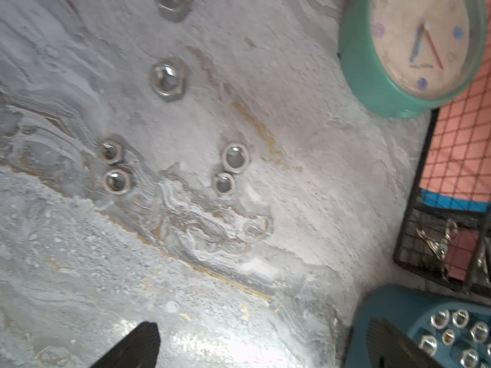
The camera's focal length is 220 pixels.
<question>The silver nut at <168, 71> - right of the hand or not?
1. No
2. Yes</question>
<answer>1. No</answer>
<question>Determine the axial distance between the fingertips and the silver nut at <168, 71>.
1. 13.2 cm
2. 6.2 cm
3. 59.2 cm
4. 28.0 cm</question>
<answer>1. 13.2 cm</answer>
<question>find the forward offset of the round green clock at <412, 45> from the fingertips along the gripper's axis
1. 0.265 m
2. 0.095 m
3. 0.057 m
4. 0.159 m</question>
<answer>4. 0.159 m</answer>
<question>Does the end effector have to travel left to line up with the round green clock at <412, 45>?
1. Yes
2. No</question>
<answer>2. No</answer>
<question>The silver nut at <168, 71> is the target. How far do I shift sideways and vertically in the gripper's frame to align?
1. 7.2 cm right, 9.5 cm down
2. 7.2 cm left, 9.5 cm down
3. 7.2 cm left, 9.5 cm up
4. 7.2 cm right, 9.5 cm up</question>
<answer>3. 7.2 cm left, 9.5 cm up</answer>
